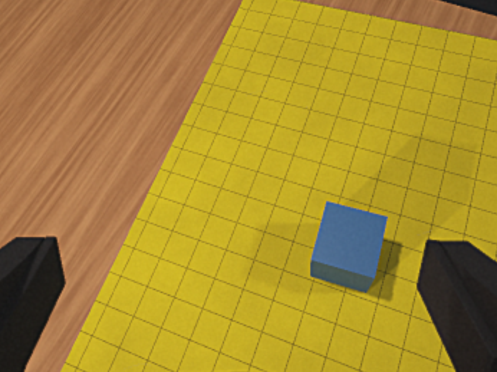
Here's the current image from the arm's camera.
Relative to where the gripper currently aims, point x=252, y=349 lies 1 cm right and 16 cm down.
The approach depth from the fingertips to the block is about 13 cm.
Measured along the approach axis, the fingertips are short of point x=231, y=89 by 26 cm.
